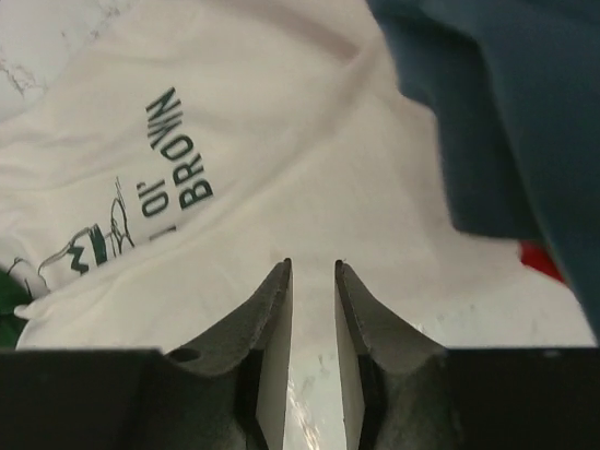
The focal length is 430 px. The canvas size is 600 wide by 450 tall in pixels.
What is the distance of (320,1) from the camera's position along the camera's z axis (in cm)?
24.1

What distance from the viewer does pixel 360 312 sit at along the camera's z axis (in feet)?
0.323

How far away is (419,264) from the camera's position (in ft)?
0.714

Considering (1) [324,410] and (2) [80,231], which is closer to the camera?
(1) [324,410]

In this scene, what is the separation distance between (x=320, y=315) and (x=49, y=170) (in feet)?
0.913

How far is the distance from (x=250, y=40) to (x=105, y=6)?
15.4 cm

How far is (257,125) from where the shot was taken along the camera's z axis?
26.5cm

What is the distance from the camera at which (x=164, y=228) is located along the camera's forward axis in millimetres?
308

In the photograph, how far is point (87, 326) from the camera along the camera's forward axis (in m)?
0.353

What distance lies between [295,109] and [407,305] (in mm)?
128

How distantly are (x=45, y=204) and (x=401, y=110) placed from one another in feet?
1.053

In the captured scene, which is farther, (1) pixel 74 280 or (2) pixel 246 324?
(1) pixel 74 280

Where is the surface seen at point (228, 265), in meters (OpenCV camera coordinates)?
(-0.046, 0.026, 0.279)

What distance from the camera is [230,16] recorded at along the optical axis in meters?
0.275

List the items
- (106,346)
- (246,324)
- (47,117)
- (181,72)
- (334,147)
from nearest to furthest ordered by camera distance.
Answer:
1. (246,324)
2. (334,147)
3. (181,72)
4. (106,346)
5. (47,117)

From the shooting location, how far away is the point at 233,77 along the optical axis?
27.4 centimetres

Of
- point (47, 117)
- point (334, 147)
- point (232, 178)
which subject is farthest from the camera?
point (47, 117)

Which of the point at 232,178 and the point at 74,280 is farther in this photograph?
the point at 74,280

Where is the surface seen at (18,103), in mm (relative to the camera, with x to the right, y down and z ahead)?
(-263, -114, 404)

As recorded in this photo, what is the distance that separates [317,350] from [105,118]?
0.242 m

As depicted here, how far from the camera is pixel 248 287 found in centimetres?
27.2

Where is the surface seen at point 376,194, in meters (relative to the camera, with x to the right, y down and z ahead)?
(0.041, -0.016, 0.228)

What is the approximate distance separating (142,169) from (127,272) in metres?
0.079
